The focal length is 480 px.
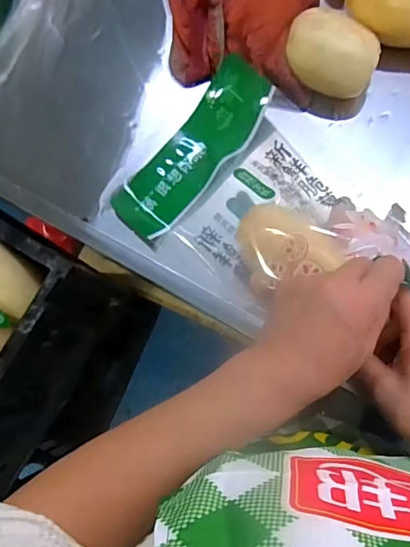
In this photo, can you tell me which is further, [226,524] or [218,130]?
[218,130]

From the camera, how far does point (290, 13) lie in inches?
19.21

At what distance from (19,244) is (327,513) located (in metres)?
0.41

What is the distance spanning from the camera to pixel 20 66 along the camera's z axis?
785mm

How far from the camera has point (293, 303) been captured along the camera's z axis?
1.095 ft

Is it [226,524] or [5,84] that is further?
[5,84]

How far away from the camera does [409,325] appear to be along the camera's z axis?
1.224 feet

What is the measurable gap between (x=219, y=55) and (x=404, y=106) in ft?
0.64

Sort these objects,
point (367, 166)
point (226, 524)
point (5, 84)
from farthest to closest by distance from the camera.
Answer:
point (5, 84) > point (367, 166) > point (226, 524)

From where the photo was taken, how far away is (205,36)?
1.706 ft

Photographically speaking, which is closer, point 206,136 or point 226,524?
point 226,524

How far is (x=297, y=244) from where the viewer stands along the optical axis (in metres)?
0.42

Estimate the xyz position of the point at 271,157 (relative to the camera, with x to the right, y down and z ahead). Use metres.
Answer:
(0.068, -0.110, 0.492)

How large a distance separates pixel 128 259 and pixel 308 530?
360mm

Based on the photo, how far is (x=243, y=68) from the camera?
0.51 meters

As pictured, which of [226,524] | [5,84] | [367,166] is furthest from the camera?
[5,84]

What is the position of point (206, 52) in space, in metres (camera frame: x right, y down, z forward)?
(0.006, -0.212, 0.522)

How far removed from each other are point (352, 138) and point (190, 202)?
0.18 meters

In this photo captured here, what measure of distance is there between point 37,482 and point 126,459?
5.6 centimetres

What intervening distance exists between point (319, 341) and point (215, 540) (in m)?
0.16

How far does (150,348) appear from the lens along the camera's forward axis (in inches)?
52.03

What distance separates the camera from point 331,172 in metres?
0.50

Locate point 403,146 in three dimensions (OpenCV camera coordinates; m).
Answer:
(0.205, -0.128, 0.499)
